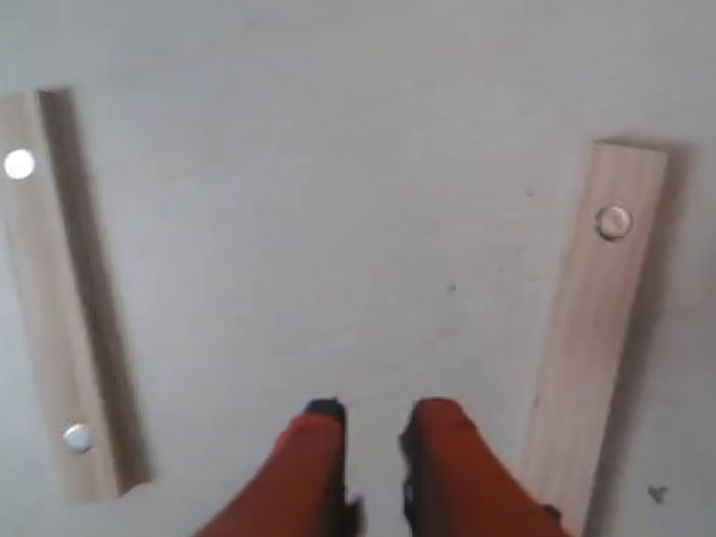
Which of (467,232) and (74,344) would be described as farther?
(74,344)

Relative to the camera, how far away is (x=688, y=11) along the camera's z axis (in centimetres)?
16.3

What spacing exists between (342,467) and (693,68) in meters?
0.125

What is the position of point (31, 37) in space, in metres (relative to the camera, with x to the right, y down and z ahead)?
(-0.087, -0.061, 0.197)

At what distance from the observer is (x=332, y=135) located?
184mm

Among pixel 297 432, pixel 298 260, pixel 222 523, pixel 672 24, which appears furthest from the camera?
pixel 298 260

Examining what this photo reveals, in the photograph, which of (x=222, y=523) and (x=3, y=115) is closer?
(x=222, y=523)

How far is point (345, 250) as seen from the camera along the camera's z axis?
18.7 centimetres

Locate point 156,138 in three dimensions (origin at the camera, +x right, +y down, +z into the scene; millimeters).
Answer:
(-53, -34, 193)

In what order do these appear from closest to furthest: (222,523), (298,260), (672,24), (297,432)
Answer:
(222,523) < (297,432) < (672,24) < (298,260)

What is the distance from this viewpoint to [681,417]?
0.175 m

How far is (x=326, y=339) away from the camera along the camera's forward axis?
0.191 m

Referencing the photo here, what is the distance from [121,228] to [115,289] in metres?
0.017

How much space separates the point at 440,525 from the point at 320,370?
0.341ft

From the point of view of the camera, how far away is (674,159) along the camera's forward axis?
0.550 ft

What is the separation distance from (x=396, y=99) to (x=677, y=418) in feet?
0.342

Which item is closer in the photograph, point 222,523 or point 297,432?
point 222,523

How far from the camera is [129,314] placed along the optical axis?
20.1 centimetres

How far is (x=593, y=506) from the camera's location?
182 millimetres

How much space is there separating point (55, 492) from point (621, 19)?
0.197 m

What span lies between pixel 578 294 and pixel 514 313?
0.054ft

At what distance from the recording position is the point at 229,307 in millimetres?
195

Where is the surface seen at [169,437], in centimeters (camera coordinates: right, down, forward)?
(-5.2, 4.7, 20.4)
